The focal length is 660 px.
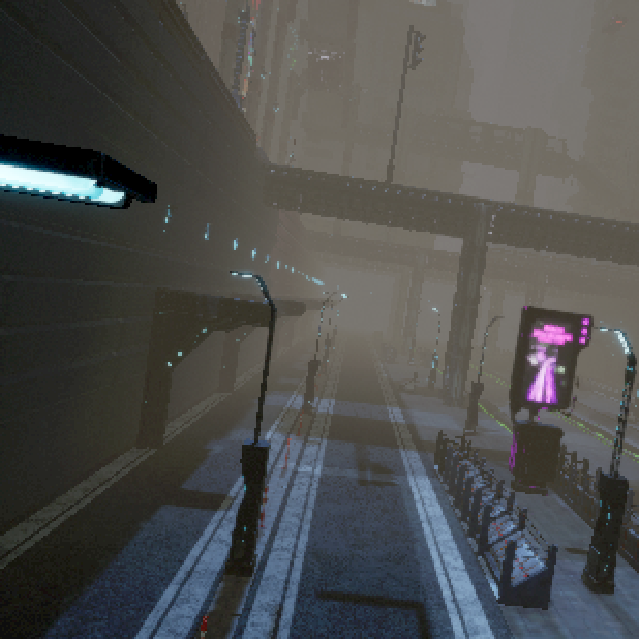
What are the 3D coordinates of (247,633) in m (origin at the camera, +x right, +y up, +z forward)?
(-1.08, -5.01, 10.62)

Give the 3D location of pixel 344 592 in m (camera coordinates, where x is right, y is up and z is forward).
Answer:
(0.53, -5.14, 12.34)

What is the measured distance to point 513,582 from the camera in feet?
41.6

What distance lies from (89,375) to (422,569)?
9052 mm

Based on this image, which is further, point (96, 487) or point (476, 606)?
point (96, 487)

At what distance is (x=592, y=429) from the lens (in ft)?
137

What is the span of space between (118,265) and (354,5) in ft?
194

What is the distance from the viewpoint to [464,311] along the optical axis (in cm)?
3804

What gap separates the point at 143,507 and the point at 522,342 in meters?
12.2

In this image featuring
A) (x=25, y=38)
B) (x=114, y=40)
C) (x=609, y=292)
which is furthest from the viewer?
(x=609, y=292)

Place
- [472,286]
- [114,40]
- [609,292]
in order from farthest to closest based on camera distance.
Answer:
1. [609,292]
2. [472,286]
3. [114,40]

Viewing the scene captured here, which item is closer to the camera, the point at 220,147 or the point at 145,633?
the point at 145,633

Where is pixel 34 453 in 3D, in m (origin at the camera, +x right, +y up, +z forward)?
(-5.87, -2.86, 14.81)

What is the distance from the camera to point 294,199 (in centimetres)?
3829

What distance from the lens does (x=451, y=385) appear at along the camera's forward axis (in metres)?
38.2

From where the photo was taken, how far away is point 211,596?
38.7 ft

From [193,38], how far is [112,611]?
1850 centimetres

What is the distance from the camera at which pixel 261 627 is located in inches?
425

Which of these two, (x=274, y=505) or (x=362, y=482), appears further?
(x=362, y=482)

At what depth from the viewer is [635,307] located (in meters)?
74.5

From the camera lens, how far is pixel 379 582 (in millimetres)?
12936

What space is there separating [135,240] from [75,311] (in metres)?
4.33

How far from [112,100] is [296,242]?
45.7 metres
